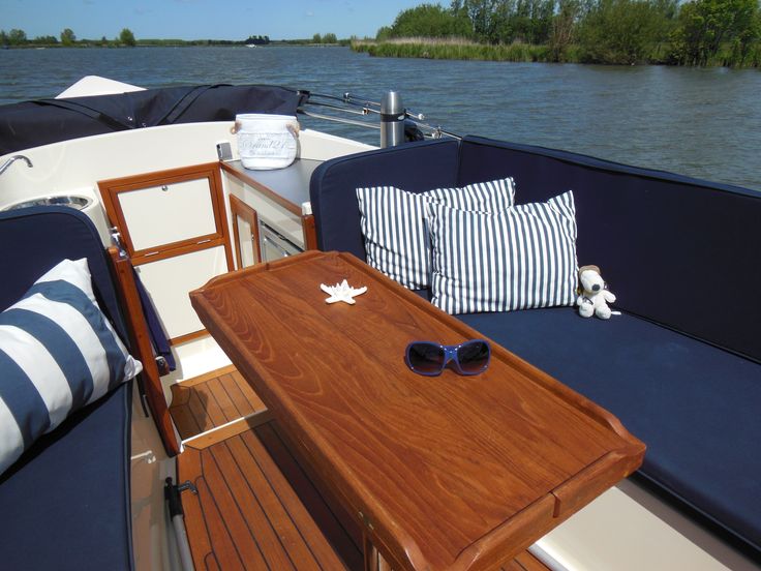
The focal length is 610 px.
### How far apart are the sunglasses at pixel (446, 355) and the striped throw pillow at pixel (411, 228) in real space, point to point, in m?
0.63 m

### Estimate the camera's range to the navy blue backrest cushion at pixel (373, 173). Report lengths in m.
1.73 m

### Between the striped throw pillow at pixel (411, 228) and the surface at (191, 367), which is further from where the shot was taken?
The surface at (191, 367)

